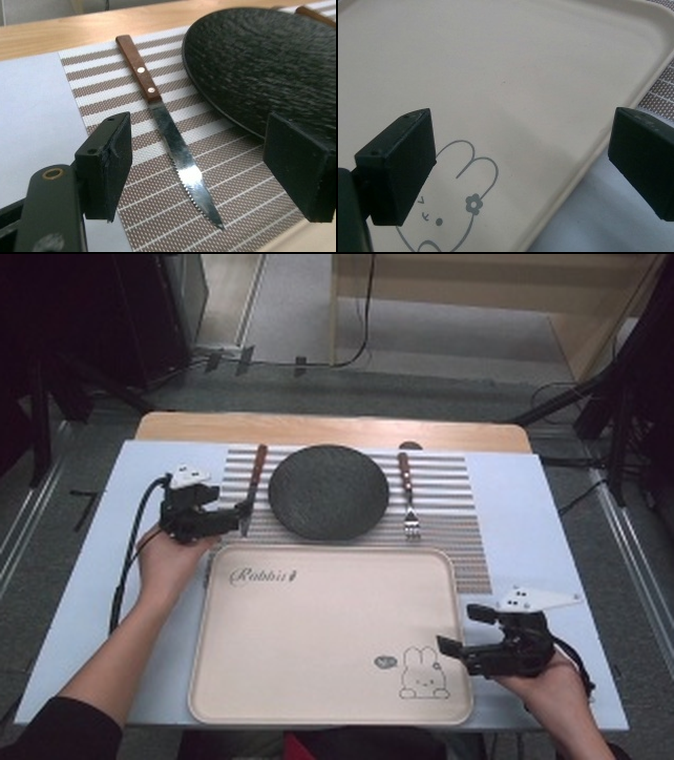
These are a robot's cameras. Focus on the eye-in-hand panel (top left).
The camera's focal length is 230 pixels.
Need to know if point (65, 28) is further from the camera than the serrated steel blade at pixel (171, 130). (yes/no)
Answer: yes
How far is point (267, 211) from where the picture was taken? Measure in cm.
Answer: about 15.0 centimeters
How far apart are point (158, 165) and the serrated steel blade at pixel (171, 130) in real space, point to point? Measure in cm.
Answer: about 3.1 centimeters
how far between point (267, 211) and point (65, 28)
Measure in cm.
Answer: about 30.5 centimeters
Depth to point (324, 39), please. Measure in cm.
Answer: about 25.4 centimeters
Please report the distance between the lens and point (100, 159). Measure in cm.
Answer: about 7.1 centimeters
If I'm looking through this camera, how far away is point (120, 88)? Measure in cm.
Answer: about 20.7 centimeters
